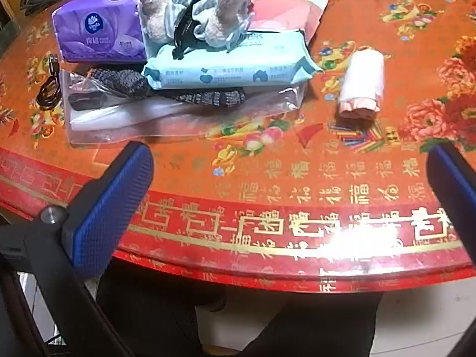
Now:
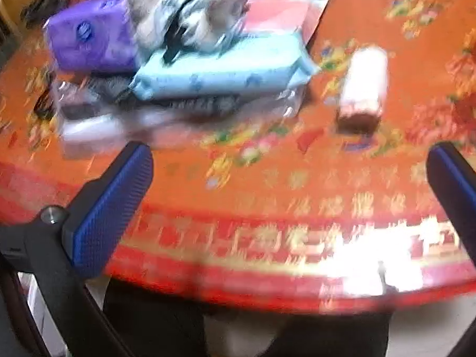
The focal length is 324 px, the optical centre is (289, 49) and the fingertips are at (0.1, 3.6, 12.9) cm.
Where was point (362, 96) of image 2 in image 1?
[361, 95]
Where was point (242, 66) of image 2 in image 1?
[248, 63]
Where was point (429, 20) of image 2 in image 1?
[424, 25]
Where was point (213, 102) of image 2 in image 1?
[220, 95]
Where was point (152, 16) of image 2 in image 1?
[163, 11]
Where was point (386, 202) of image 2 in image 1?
[380, 194]
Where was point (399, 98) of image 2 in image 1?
[394, 98]
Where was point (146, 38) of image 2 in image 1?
[156, 32]
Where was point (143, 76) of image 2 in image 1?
[152, 68]
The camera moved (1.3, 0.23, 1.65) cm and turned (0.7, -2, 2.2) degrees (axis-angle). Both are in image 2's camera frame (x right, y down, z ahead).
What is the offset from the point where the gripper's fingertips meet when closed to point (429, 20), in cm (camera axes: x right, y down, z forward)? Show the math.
Same point in image 1: (424, 25)
Lens distortion: too large to triangulate
Depth ≈ 33.4 cm
Right of the camera ≈ 15.6 cm
Down from the camera ≈ -3.2 cm
From the fingertips = (right, down, depth) - fingertips = (15.6, -3.2, 33.4) - (0.1, 3.6, 12.9) = (15.5, -6.8, 20.5) cm
Would the fingertips close on that exact spot? no
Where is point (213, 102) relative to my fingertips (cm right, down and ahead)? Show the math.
Same point in image 1: (220, 95)
Lens distortion: small
Without the rotation = (220, 95) rotated by (-0.7, 2, -2.2) degrees = (233, 101)
Shift in x = 233 - 213 = 20 px
Pixels from centre = 233 - 289 = -56 px
Depth = (focal length * move right - pixels from centre * move ahead) / shift = (324 * 1.3 - (-56) * 1.65) / 20 = (421.2 - (-92.4)) / 20 = 513.6 / 20 = 25.7 cm
Right of the camera = (x - centre x) * depth / focal length = (213 - 289) * 25.7 / 324 = -6.0 cm
Down from the camera = (y - centre y) * depth / focal length = (102 - 49) * 25.7 / 324 = 4.2 cm
From the fingertips = (right, down, depth) - fingertips = (-6.0, 4.2, 25.7) - (0.1, 3.6, 12.9) = (-6.1, 0.6, 12.8) cm
Would the fingertips close on that exact spot? no
